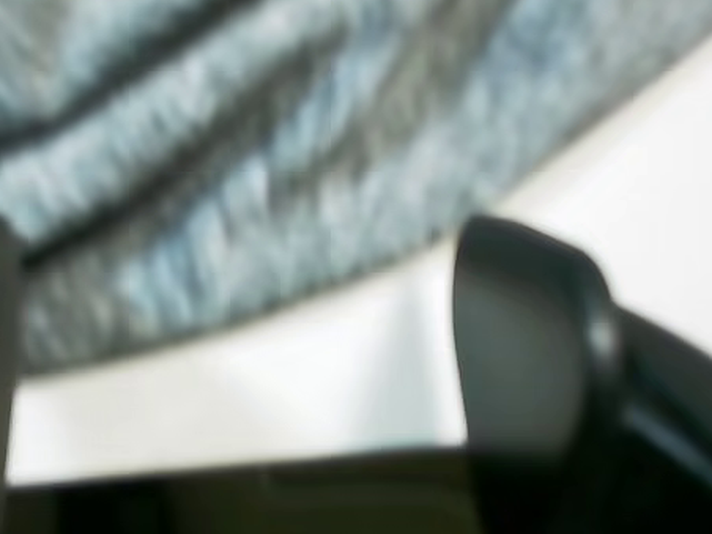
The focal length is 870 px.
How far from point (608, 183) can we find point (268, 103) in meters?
0.049

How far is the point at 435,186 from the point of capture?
0.410 ft

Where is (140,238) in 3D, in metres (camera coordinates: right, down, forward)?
(-0.031, -0.004, 0.121)

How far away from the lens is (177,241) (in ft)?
0.396

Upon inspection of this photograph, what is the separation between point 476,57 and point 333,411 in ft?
0.177

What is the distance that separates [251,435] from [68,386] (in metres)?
0.028

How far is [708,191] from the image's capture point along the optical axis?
5.11 inches

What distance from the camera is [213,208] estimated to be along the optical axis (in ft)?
0.398

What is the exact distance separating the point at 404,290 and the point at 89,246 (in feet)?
0.150

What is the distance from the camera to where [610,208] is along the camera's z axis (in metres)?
0.128

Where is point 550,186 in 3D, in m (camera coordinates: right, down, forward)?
(0.026, -0.011, 0.127)

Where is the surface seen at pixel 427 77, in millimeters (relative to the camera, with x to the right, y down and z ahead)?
(9, -26, 125)

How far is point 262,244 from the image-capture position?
12.1 cm

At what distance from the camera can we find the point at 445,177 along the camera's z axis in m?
0.125

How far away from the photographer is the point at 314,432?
5.00 inches

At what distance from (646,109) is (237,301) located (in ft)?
0.206

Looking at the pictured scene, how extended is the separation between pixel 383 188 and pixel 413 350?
0.079ft

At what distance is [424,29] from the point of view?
4.86 inches
